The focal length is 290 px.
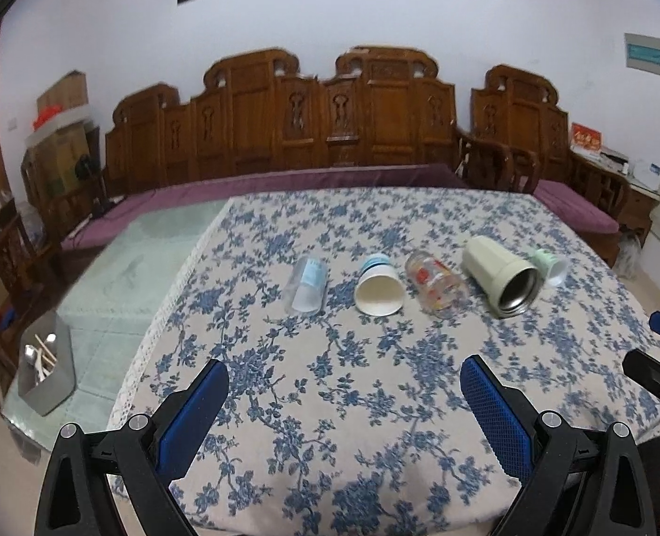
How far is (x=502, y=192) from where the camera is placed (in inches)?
31.82

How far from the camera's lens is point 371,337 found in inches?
15.02

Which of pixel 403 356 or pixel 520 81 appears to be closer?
pixel 403 356

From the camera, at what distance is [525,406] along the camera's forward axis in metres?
0.070

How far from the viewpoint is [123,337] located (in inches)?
15.74

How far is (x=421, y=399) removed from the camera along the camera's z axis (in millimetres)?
298

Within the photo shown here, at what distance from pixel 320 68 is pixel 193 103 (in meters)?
0.717

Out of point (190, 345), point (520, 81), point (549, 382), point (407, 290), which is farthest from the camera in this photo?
point (520, 81)

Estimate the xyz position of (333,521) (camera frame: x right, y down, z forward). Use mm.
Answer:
(0, 236, 193)

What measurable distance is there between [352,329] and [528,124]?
1.652 meters

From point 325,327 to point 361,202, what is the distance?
43.5cm

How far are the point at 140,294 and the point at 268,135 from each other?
44.63 inches

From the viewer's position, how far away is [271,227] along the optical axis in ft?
2.145

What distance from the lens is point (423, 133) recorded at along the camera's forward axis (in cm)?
131.7

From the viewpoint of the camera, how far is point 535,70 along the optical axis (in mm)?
1068

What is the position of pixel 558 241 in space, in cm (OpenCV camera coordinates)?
(57.8, -7.4, 56.2)

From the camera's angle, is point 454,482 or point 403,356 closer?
point 454,482

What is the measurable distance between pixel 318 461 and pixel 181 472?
231 millimetres

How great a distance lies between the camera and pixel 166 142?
1.367 metres

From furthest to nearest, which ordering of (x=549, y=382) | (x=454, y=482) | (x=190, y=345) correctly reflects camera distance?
1. (x=190, y=345)
2. (x=549, y=382)
3. (x=454, y=482)

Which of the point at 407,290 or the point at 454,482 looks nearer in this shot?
the point at 454,482

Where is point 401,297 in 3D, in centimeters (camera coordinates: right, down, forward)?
(9.9, 4.1, 39.4)

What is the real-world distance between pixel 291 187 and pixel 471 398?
1173mm
